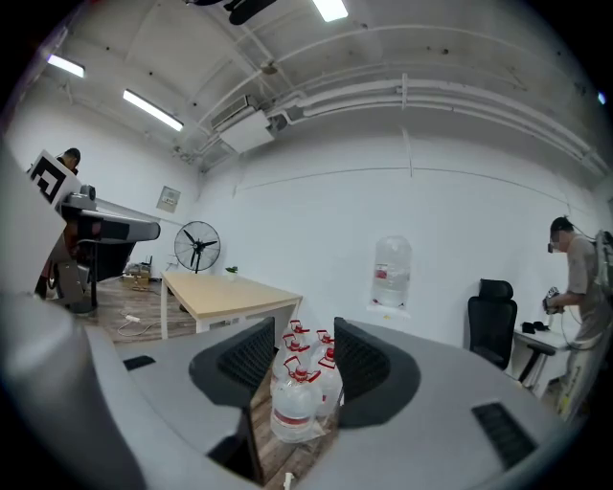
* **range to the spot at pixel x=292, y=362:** 2.2 feet
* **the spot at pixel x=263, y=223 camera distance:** 5.9 feet
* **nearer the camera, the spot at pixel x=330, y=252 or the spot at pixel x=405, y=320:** the spot at pixel x=405, y=320
